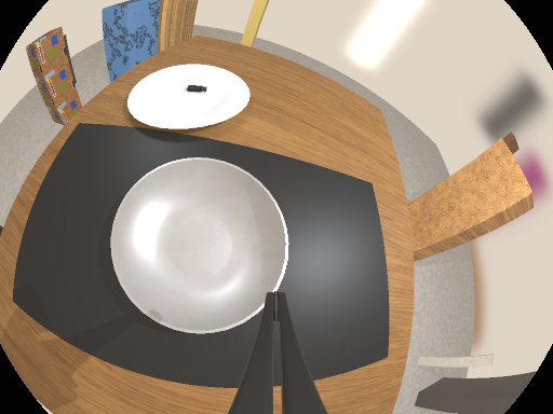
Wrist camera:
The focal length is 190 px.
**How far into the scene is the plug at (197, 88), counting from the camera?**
Close to 30.5 centimetres.

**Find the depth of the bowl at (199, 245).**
Roughly 20.5 centimetres from the viewpoint.

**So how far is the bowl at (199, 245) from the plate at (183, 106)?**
It comes to 25.4 centimetres.

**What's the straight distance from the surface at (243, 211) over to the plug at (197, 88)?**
About 27.5 centimetres, straight-line.

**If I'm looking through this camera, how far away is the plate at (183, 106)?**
28.6 centimetres, roughly.

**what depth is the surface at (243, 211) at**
23.1 centimetres from the camera.

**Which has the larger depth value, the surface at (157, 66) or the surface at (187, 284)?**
That's the surface at (157, 66).

